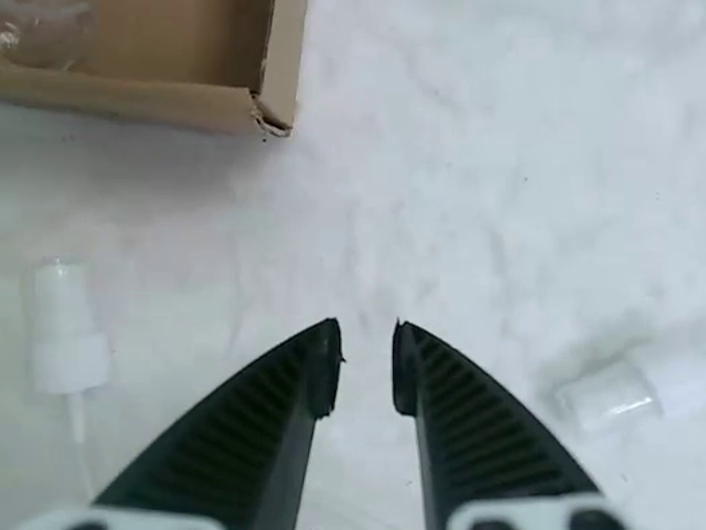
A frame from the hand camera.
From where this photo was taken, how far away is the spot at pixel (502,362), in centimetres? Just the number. 20
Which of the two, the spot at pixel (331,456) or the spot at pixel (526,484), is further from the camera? spot at pixel (331,456)
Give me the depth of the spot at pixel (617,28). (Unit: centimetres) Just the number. 19
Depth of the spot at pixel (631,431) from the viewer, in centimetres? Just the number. 20
